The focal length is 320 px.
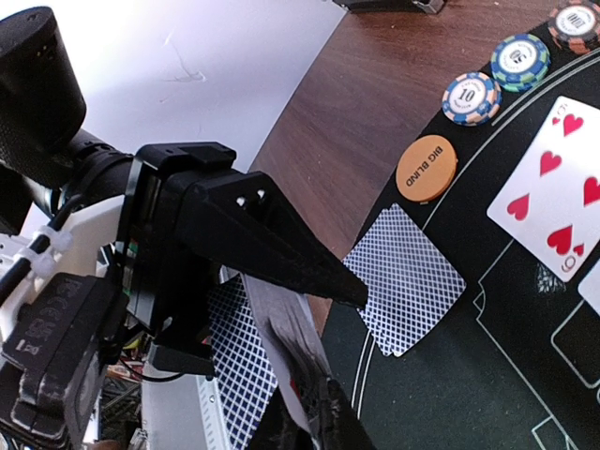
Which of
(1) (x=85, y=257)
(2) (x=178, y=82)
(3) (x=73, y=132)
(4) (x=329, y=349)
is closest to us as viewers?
(1) (x=85, y=257)

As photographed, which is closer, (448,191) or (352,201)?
(448,191)

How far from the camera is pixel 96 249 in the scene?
0.100 metres

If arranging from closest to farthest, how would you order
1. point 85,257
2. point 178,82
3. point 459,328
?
point 85,257 < point 459,328 < point 178,82

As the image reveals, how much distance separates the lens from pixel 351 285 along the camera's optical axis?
126mm

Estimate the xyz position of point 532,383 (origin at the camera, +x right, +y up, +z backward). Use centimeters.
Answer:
(10.4, -7.4, -10.7)

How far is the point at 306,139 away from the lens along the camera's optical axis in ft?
1.199

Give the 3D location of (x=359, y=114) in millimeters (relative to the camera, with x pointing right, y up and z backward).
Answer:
(53, 104, -293)

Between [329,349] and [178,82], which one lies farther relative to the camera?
[178,82]

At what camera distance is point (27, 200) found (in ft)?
0.472

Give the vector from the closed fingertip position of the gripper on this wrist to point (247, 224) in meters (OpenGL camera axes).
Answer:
(-0.021, 0.054, -0.016)

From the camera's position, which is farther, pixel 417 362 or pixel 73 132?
pixel 417 362

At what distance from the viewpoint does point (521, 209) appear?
0.457 feet

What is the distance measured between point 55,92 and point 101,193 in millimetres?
51

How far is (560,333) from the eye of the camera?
10.5 cm

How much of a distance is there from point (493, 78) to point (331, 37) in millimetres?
308

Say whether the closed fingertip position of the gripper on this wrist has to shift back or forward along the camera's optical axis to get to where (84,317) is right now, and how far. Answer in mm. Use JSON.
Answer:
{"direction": "back", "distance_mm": 26}

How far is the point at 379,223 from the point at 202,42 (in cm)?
39.7

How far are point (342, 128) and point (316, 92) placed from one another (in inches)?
4.21

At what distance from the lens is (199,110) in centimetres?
47.9

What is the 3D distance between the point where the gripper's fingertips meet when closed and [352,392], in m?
0.121

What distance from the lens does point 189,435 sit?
375 millimetres

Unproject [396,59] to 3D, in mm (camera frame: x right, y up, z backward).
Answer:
(88, 157, -271)

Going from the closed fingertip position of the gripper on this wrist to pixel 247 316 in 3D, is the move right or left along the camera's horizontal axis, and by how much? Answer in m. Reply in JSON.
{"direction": "left", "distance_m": 0.024}

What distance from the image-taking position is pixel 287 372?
0.286ft

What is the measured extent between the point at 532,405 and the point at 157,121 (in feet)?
1.853

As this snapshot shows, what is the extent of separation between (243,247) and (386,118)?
0.201 meters
